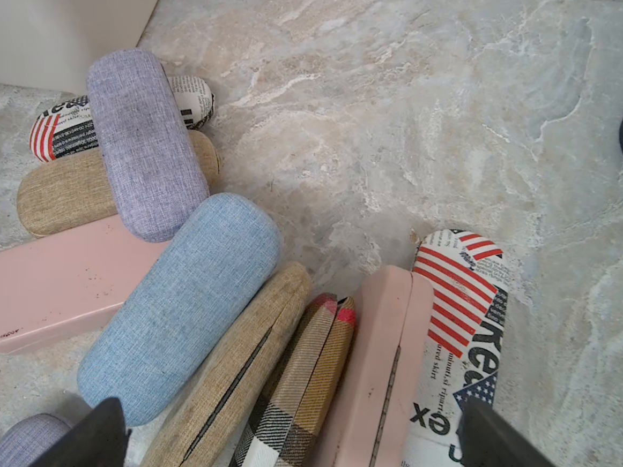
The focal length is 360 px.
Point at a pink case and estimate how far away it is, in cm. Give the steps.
Location: (54, 285)
Endpoints: (52, 234), (84, 332)
Size in pixels = sqrt((84 - 52)**2 + (332 - 234)**2) = 103 px
Actual size ~ 7.3 cm
Depth = focal length * actual size / size in pixels = 360 * 7.3 / 103 = 25.5 cm
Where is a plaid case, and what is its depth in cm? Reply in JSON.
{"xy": [279, 435], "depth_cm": 18.8}
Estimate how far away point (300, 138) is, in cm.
33.6
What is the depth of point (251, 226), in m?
0.22
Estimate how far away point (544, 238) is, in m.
0.28
